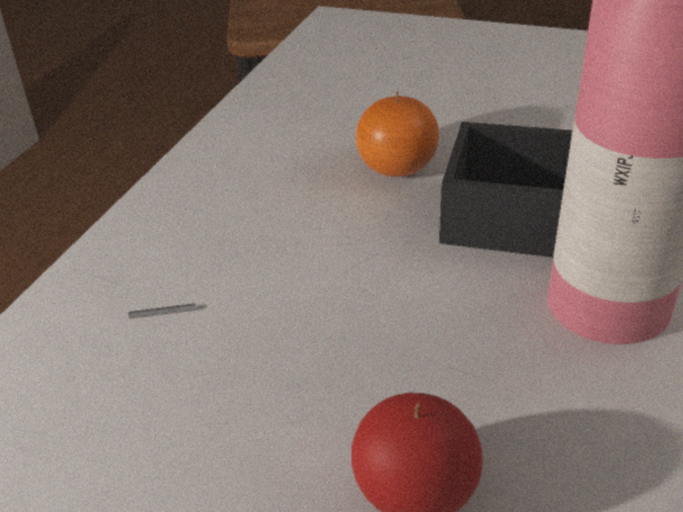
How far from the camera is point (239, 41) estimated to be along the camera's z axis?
5.112 feet

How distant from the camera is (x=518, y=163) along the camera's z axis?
77.2 centimetres

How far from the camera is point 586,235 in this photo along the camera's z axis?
58.8 centimetres

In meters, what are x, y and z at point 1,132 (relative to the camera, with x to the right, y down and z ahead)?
(-0.864, -0.315, 2.098)

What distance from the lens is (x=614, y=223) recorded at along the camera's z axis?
569 millimetres

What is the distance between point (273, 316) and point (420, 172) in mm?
238

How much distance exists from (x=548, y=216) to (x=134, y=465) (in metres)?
0.370

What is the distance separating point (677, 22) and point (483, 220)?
0.819 ft

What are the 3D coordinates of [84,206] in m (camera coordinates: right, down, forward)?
(-0.613, -0.119, 1.980)

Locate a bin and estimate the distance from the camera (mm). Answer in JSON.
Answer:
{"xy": [500, 204], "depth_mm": 692}

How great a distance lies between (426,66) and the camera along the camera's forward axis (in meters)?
0.997

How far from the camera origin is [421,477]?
0.470 m

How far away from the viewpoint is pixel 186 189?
815mm

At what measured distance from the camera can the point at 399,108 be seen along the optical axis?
2.545 ft
